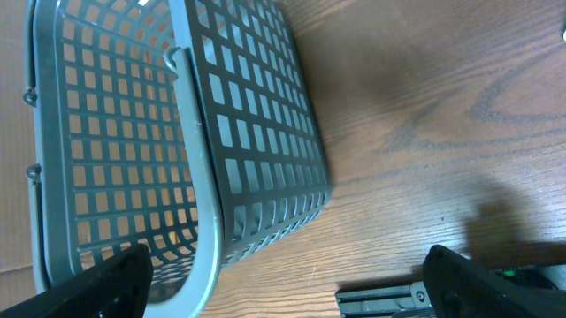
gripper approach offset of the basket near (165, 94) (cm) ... 37.6
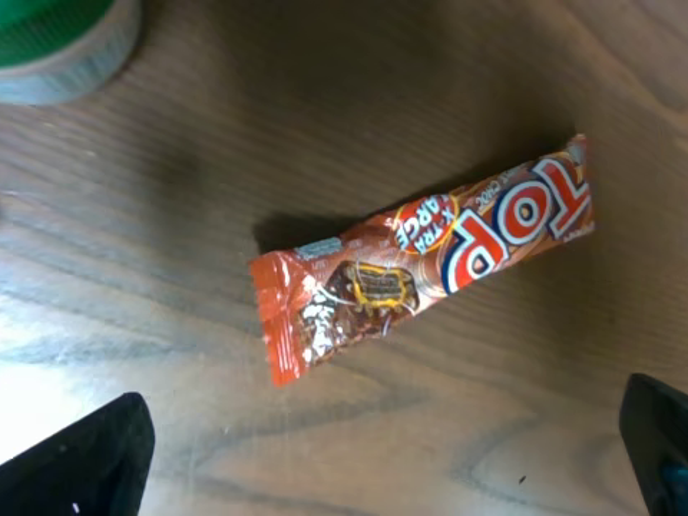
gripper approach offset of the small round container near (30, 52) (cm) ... 2.3
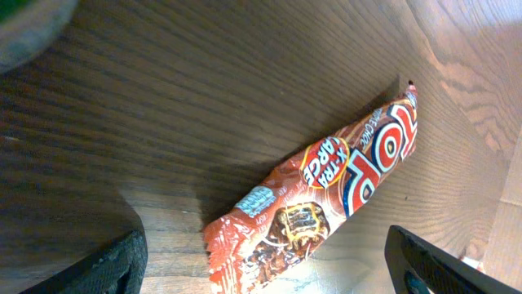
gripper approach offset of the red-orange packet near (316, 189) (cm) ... 4.4
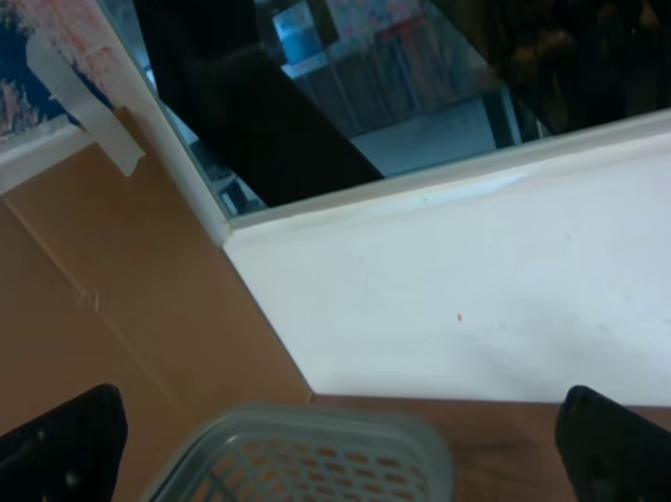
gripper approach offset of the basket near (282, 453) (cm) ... 26.9
